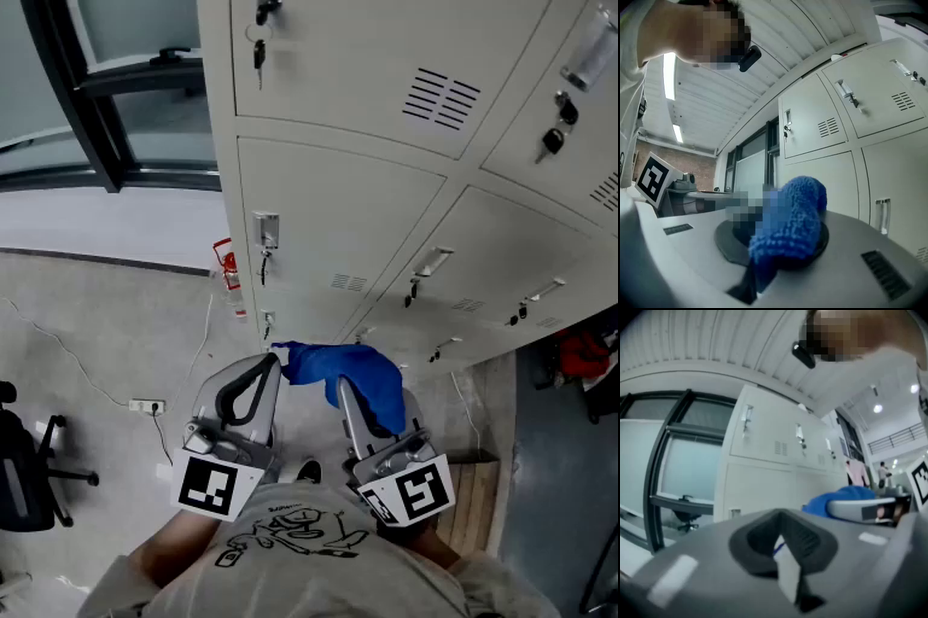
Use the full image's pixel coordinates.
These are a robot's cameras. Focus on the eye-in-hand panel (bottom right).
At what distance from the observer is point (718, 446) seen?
0.962 metres

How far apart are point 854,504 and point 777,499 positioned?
0.280 metres

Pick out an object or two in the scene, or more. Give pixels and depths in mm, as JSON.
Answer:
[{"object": "cloth", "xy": [821, 504], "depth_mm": 118}]

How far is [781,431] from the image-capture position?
43.1 cm

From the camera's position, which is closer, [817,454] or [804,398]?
[817,454]

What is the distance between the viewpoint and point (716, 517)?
0.234 meters

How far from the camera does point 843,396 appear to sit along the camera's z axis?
3.454 feet

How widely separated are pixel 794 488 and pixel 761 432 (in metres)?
0.282

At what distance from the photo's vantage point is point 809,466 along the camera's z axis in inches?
17.99

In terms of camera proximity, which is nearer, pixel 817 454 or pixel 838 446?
pixel 817 454

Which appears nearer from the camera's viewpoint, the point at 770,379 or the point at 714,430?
the point at 714,430

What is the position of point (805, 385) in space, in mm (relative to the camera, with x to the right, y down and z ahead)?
(519, -1339, 1200)

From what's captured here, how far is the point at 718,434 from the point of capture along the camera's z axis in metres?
0.921

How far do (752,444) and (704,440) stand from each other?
0.929m

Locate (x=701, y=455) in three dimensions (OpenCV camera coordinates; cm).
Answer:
(-79.7, -8.9, 86.4)

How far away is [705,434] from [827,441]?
121.7 cm

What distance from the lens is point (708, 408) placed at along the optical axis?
107.9 centimetres

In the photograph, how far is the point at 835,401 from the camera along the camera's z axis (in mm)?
1199
